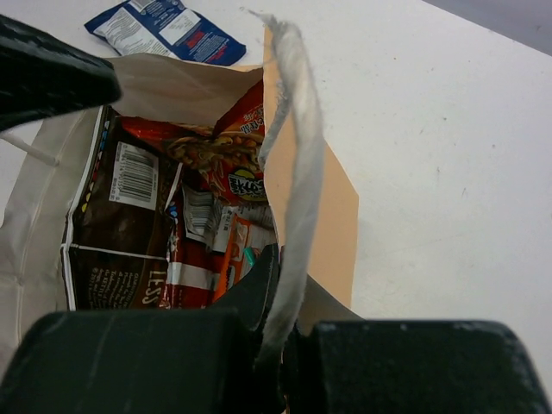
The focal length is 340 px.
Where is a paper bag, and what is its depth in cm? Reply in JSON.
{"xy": [164, 88], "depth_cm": 19.1}
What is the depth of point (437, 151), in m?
0.459
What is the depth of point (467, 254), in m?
0.420
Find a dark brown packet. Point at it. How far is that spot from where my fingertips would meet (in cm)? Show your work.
Where the fingertips would meet: at (279, 253), depth ≈ 14.9 cm
Dark brown packet: at (116, 241), depth ≈ 21.6 cm
Ahead = object depth - fingertip depth = 21.6 - 14.9 = 6.7 cm
Right of the fingertips ≈ -10.5 cm
Down from the fingertips ≈ 0.0 cm
Total distance = sqrt(ahead^2 + right^2 + down^2) = sqrt(6.7^2 + (-10.5)^2 + 0.0^2) = 12.5 cm
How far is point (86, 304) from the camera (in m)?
0.201
